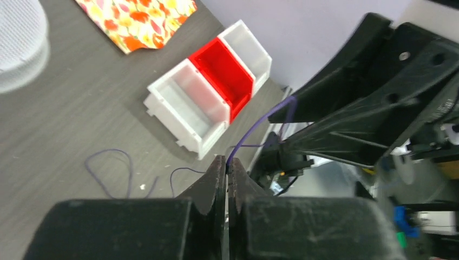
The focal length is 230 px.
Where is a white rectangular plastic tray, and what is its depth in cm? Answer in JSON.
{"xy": [184, 101], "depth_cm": 55.7}
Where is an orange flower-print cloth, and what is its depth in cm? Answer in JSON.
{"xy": [139, 23], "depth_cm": 50.8}
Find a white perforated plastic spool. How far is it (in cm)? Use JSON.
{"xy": [24, 43], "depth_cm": 34.7}
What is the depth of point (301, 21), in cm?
64.3
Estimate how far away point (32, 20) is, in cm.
36.0
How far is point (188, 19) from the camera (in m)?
0.64
